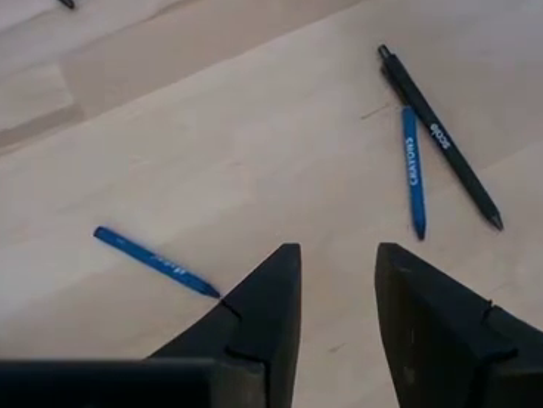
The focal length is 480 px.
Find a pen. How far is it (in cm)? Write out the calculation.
Pixel: (394, 71)
Edges: (379, 48), (501, 230)
Span in the image = sqrt((501 - 379)^2 + (230 - 48)^2) = 219 px
Actual span ≈ 14.7 cm
Depth = focal length * actual span / span in the image = 480 * 14.7 / 219 = 32.2 cm
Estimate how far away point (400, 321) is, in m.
0.086
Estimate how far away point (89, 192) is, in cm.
30.5
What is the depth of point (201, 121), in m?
0.315
